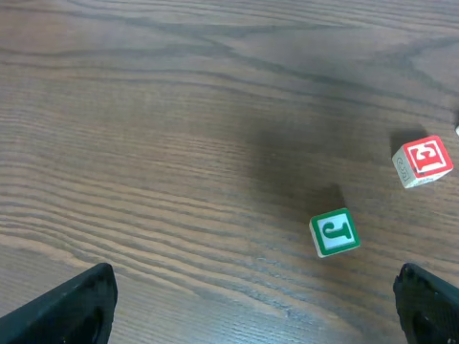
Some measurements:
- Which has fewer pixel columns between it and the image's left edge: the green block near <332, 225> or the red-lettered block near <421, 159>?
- The green block.
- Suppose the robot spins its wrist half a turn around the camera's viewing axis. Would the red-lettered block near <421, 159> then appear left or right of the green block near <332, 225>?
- Left.
